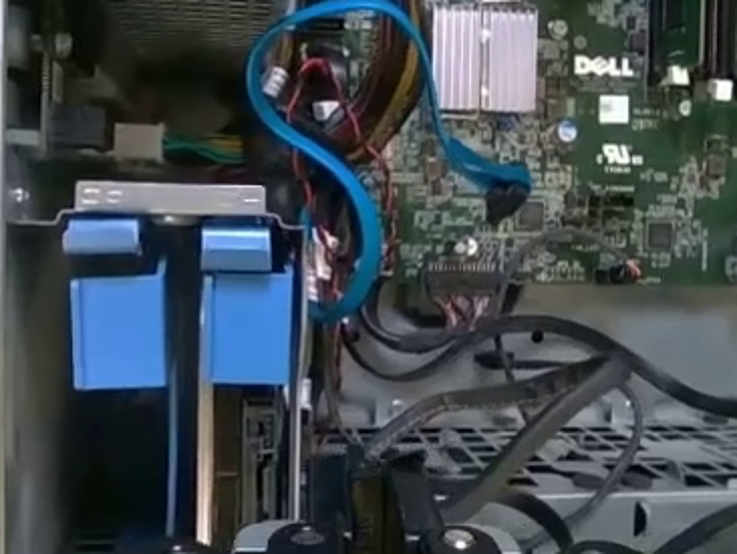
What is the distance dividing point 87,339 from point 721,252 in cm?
28.5

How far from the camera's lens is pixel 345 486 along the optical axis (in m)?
0.135

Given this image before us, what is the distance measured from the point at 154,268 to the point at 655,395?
253 mm

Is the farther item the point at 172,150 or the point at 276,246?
the point at 172,150

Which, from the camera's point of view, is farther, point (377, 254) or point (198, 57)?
point (198, 57)

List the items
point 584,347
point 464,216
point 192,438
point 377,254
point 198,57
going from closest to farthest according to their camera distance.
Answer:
point 192,438
point 377,254
point 198,57
point 464,216
point 584,347

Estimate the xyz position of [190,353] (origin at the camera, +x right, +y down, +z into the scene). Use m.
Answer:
(-0.046, 0.020, 0.203)

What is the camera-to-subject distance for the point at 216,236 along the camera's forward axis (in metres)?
0.186

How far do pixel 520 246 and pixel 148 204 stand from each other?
0.196 meters

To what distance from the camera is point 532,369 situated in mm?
353

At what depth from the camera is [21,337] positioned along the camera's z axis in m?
0.184

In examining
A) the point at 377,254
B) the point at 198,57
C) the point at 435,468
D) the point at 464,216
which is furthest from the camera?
the point at 464,216

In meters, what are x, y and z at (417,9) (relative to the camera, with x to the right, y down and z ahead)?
(0.016, -0.087, 0.258)

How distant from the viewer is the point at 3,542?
17.3cm

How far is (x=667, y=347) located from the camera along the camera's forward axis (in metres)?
0.373

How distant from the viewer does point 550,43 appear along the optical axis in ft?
1.109

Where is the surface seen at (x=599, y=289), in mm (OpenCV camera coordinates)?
(101, 5, 364)

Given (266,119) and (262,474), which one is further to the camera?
(266,119)

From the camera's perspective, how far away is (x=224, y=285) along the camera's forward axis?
18.6 cm

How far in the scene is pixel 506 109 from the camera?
0.329m

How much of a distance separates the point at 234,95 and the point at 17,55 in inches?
5.62

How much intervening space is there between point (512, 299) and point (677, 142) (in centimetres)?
9.8

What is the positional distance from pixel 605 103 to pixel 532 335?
0.104 m
